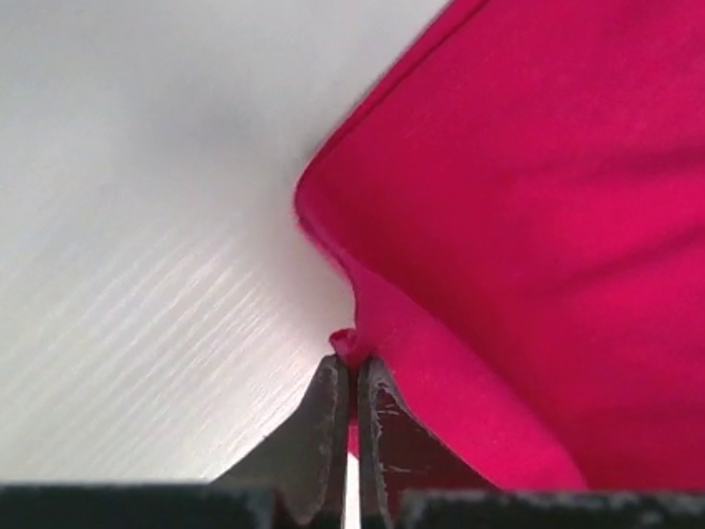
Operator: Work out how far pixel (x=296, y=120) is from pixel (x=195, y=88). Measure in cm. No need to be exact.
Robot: Approximately 3cm.
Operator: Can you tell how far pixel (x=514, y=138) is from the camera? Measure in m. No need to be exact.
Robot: Approximately 0.23m.
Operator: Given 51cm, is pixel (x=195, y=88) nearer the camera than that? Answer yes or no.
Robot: Yes.
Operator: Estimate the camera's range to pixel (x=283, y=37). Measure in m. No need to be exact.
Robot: Approximately 0.21m.
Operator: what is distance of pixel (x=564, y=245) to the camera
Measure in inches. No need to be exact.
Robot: Approximately 10in.
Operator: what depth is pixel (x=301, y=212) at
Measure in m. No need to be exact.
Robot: Approximately 0.22m.
